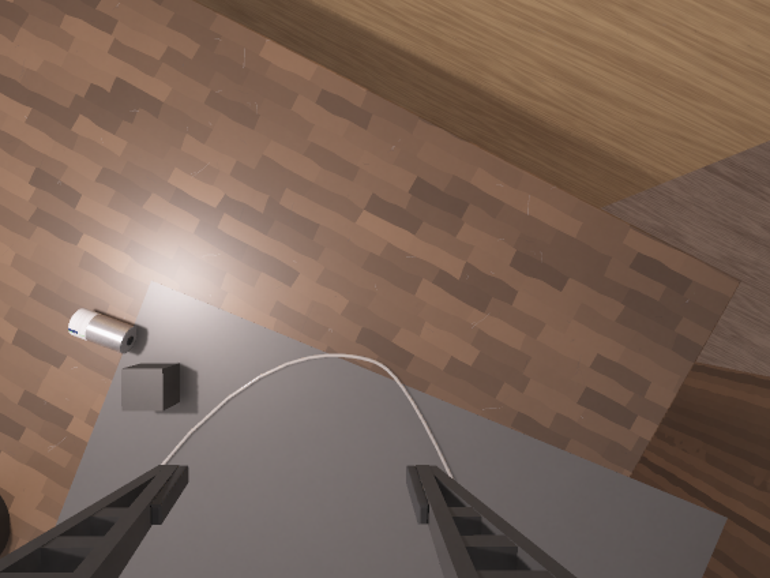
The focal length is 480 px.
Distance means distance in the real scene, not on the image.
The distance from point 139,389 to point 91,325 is 72mm.
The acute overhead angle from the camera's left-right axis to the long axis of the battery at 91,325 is 20°.
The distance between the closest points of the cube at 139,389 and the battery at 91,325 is 14mm.
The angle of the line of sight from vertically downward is 1°.
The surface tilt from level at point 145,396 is 0°.
